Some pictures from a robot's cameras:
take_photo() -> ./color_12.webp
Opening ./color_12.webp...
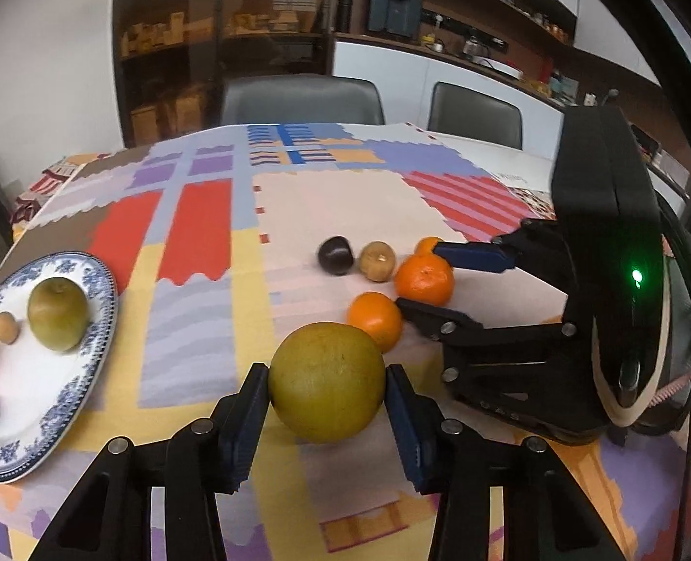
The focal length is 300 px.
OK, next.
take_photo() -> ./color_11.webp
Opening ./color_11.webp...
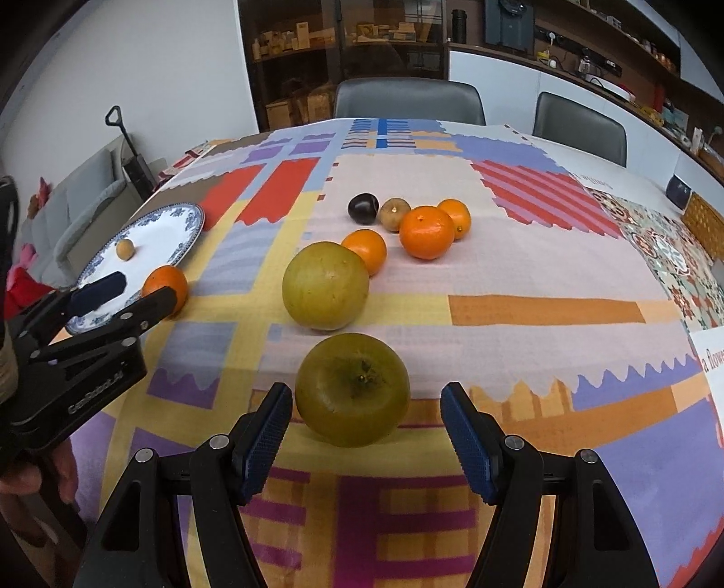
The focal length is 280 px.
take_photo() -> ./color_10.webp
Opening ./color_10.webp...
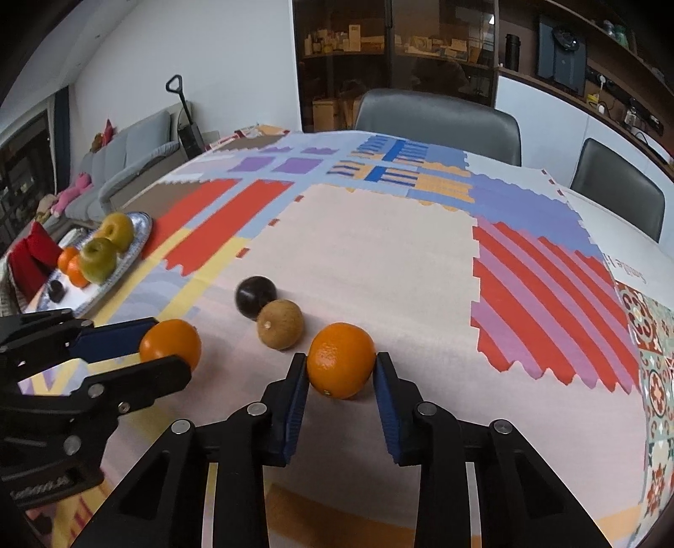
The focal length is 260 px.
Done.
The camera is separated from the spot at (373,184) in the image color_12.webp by 34.3 centimeters.
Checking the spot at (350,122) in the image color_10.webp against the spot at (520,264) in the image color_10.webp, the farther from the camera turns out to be the spot at (350,122) in the image color_10.webp.
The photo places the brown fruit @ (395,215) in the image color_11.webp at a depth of 20.9 centimeters.
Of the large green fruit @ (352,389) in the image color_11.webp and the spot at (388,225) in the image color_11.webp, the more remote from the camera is the spot at (388,225) in the image color_11.webp.
